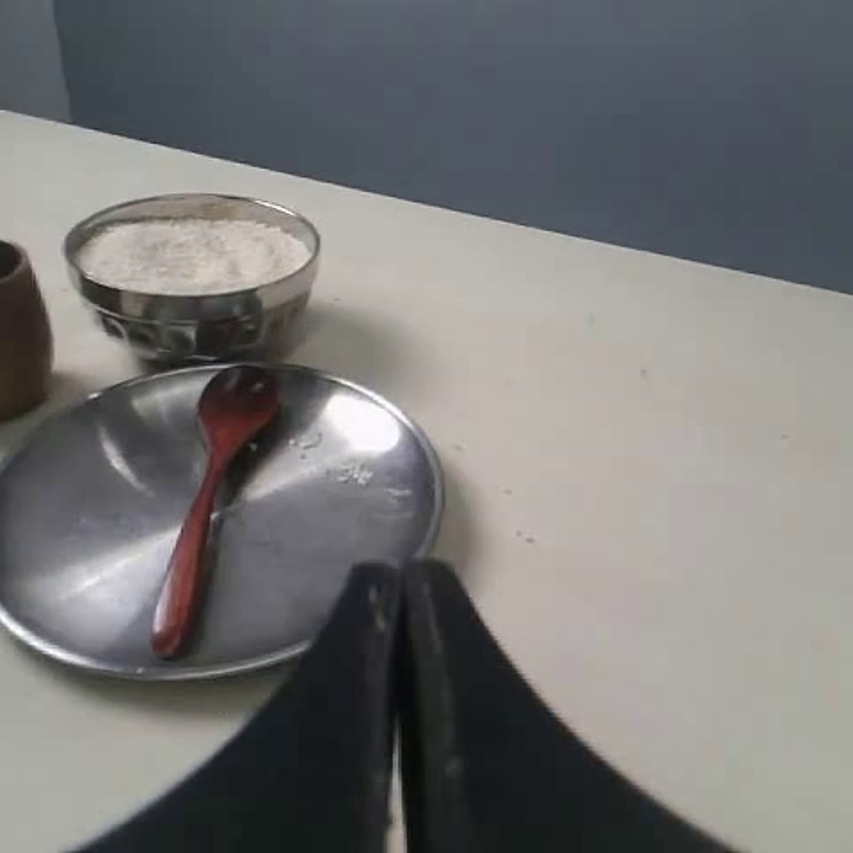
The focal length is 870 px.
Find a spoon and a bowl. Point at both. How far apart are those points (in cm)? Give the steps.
Spoon: pixel (240, 398), depth ≈ 44.5 cm
Bowl: pixel (237, 324), depth ≈ 45.6 cm
Difference across the image ≈ 3.9 cm
Depth difference = 45.6 − 44.5 = 1.1 cm
Distance = √(difference across the image² + depth difference²) = √(3.9² + 1.1²) = 4.1 cm
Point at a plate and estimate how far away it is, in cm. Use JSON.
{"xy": [334, 489], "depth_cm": 41.1}
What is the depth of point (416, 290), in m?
0.60
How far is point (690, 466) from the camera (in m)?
0.45
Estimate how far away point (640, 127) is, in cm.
80.9
